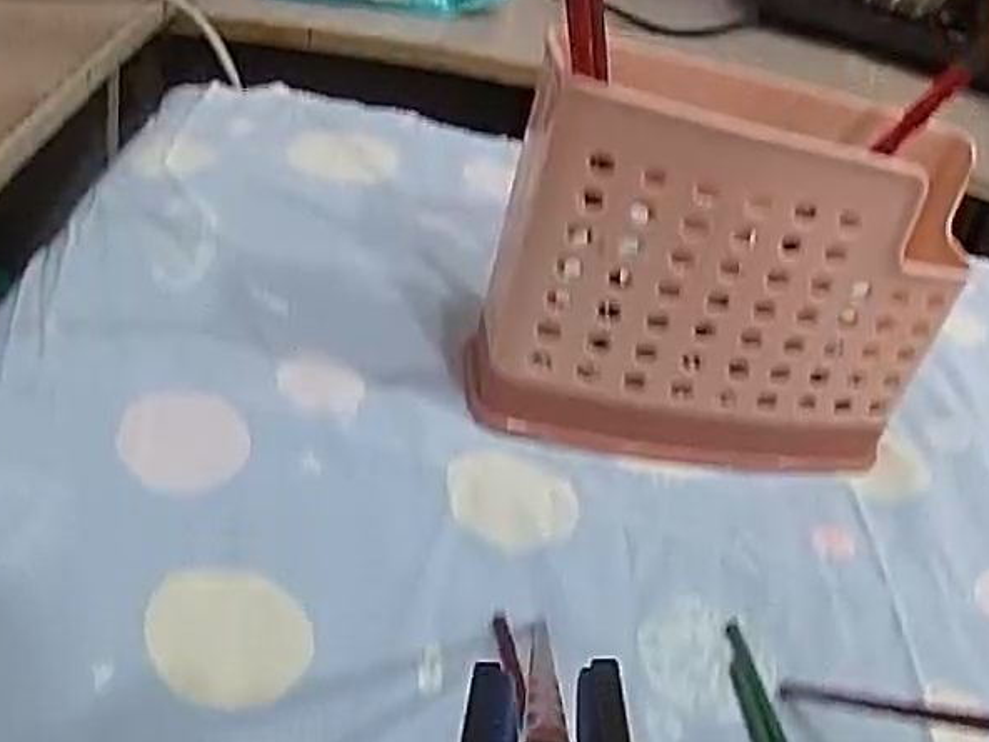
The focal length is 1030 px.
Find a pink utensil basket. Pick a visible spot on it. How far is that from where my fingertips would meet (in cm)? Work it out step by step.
Where the fingertips would meet: at (542, 690), depth ≈ 13.1 cm
Pink utensil basket: at (731, 285), depth ≈ 36.9 cm
Forward = object depth − fingertip depth = 36.9 − 13.1 = 23.8 cm
Right of the fingertips ≈ 6.8 cm
Down from the fingertips ≈ -8.5 cm
Straight-line distance = √(forward² + right² + down²) = √(23.8² + 6.8² + (-8.5)²) = 26.2 cm
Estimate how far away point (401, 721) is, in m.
0.30
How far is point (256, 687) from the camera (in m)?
0.29
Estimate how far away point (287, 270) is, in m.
0.44
